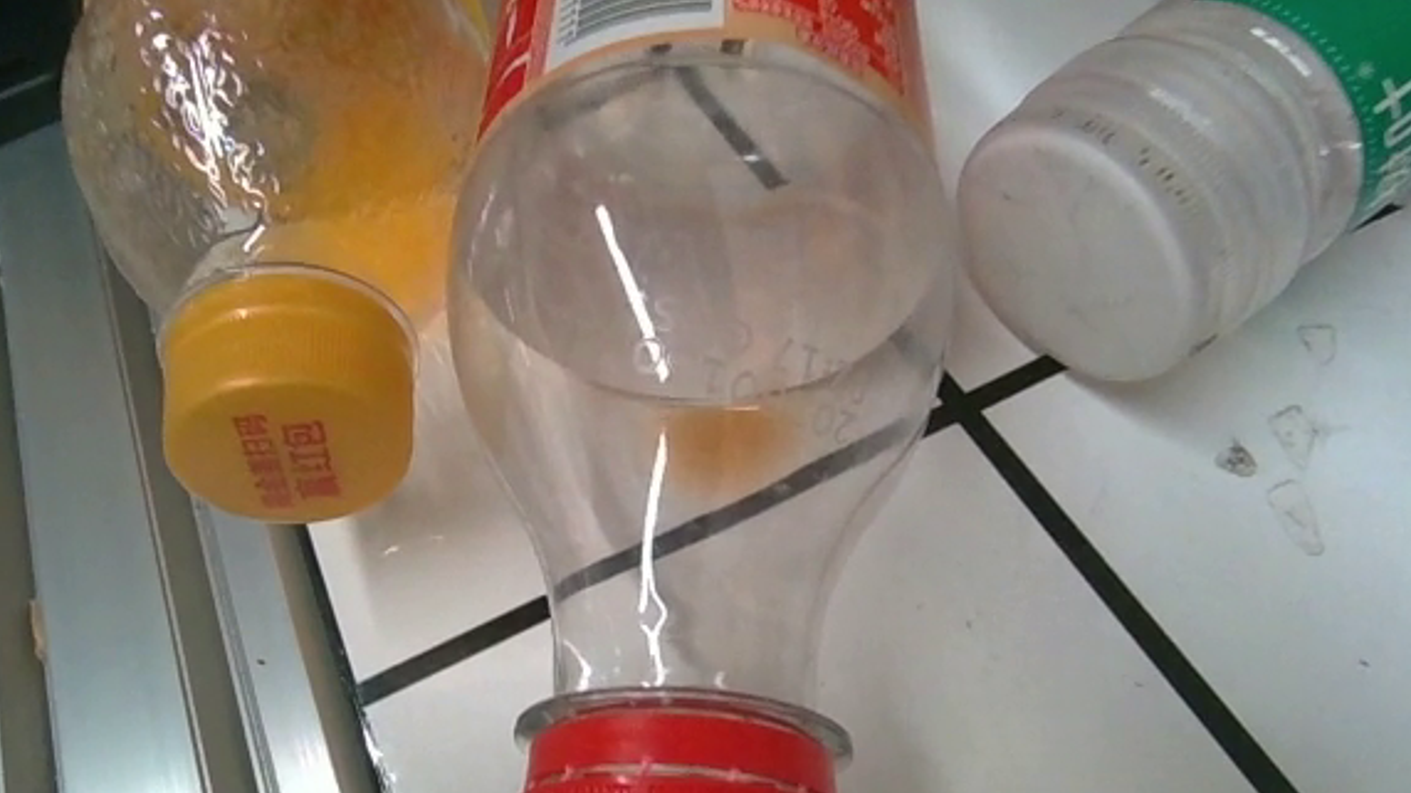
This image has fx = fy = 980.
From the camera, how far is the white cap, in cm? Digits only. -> 11.1
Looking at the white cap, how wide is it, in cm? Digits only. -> 4.3
